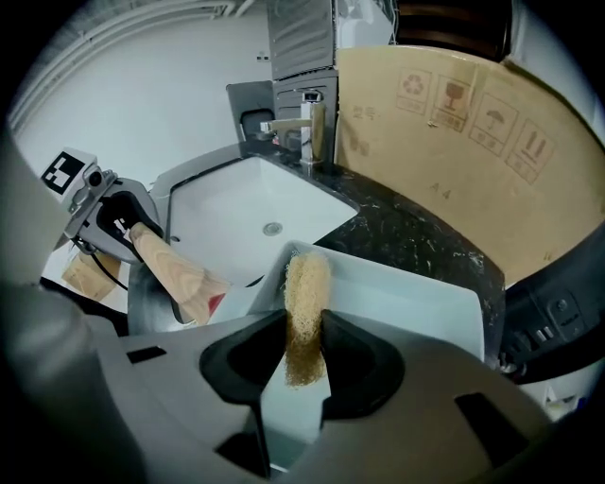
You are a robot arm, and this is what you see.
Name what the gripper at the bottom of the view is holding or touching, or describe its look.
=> A tan, fibrous, sponge-like piece
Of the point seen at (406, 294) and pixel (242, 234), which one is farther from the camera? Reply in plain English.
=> I think pixel (242, 234).
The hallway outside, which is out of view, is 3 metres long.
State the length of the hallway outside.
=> The hallway outside is 3 metres long.
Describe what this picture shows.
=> A wrist or gripper camera looks over a dark counter with a white sink and faucet, a white tray, a large cardboard sheet and another gripper holding a wooden object.
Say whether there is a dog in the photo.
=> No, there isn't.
